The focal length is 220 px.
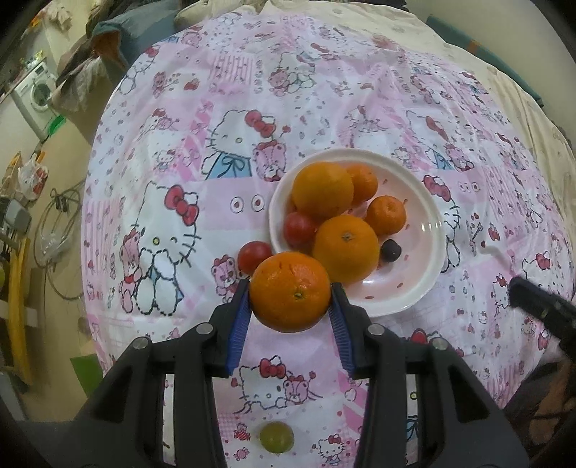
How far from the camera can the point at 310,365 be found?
0.174 m

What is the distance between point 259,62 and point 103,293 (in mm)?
477

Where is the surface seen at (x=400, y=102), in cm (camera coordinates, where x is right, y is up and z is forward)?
(21.6, 24.9, 33.8)

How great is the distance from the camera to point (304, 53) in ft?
1.217

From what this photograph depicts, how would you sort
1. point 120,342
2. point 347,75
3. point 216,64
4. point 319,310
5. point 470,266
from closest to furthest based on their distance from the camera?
point 319,310 < point 120,342 < point 470,266 < point 216,64 < point 347,75

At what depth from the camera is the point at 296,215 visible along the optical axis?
0.670 ft

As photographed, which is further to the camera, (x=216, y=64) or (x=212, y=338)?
(x=216, y=64)

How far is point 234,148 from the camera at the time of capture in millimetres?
253

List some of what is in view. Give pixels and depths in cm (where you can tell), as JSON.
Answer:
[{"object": "white plate", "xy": [430, 230], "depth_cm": 22.2}, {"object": "pink cartoon-print cloth", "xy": [223, 151], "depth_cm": 25.0}, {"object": "dark grape", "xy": [390, 249], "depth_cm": 21.2}, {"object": "washing machine", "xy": [36, 97]}, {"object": "red tomato", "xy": [299, 228], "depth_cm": 19.8}, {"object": "green grape", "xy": [276, 437]}]

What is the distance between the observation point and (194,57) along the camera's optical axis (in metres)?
0.301

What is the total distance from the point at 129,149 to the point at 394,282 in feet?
1.258

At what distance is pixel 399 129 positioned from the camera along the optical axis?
30.2 cm

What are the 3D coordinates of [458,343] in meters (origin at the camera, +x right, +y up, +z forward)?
(0.187, -0.125, 0.169)

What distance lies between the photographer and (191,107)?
10.95 inches

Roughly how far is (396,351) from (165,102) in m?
0.396

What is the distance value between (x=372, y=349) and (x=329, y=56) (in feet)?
1.769

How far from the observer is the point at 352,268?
7.04 inches

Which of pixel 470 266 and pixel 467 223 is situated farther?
pixel 467 223
